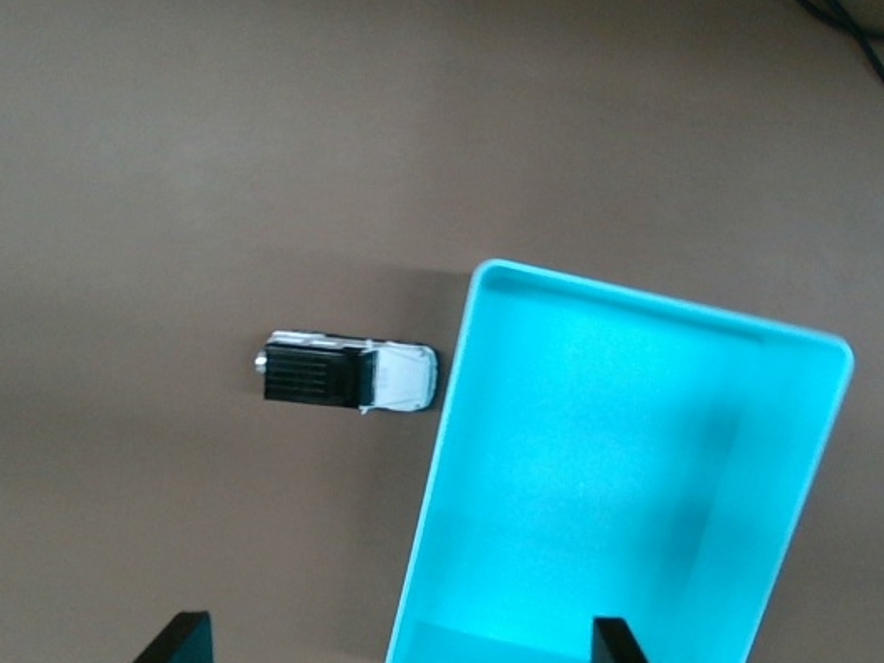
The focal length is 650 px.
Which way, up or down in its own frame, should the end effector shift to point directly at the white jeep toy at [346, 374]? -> Up
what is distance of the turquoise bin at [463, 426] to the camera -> 17.2 inches
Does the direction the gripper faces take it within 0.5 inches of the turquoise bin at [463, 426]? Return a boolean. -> False
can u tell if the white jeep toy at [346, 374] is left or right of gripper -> Left
